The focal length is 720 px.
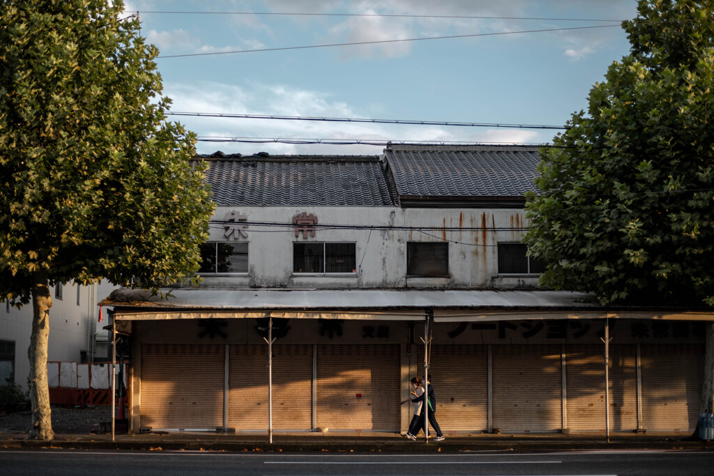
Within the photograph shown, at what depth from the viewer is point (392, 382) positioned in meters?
21.9

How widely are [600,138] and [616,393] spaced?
26.6 ft

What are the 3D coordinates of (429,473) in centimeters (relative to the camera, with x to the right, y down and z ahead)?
(131, 424, 1288)

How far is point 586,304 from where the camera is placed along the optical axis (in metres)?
20.3

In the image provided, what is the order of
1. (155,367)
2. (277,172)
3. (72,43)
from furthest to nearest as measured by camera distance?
1. (277,172)
2. (155,367)
3. (72,43)

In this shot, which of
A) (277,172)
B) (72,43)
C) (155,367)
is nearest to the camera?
(72,43)

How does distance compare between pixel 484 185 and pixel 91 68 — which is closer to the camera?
pixel 91 68

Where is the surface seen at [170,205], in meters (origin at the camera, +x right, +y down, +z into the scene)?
(-4.74, -0.83, 18.19)

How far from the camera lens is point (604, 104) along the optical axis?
795 inches

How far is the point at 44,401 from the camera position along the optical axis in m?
17.9

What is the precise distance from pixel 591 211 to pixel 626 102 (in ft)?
10.1

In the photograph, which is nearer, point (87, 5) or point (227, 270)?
point (87, 5)

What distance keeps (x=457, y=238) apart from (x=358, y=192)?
3.98 meters

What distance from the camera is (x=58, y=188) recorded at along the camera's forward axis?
648 inches

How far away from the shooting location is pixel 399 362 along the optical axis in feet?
71.9

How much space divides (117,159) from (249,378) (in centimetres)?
818

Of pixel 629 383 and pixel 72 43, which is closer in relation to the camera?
pixel 72 43

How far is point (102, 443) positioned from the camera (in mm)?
17516

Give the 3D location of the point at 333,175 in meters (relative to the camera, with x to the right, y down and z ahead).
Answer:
(-0.88, -2.37, 27.06)

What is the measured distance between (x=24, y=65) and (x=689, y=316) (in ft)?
58.9

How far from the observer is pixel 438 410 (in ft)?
71.8

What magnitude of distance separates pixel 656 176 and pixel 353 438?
10787mm

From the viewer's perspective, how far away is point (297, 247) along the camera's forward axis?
76.8 ft
